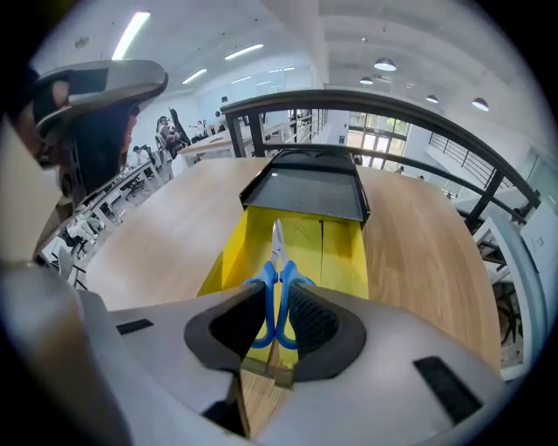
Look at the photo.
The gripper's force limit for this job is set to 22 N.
### Is the point at (206, 273) nearer to the point the photo was taken from than the point at (282, 170)? Return a boolean.
True

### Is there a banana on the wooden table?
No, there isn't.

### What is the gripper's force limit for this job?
22 N

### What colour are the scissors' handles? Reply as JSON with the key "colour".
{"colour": "blue"}

### I'm trying to figure out how much farther back the point at (193, 193) is than the open yellow box at (344, 253). Any idea?
7.4 inches

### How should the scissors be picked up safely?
By the handles, with the blades closed.

